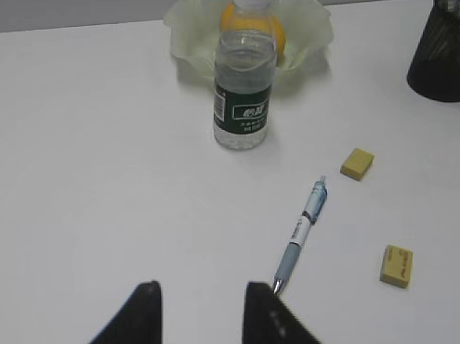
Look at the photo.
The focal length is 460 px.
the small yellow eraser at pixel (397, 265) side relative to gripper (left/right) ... Right
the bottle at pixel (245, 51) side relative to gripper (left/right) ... Right
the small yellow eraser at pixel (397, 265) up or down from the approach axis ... Down
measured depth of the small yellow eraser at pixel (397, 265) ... 38.7 cm
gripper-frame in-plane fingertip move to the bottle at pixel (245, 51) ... 4.5 cm right and 4.3 cm up
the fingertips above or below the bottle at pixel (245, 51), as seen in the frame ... Below
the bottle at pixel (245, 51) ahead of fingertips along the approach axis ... 33.7 cm
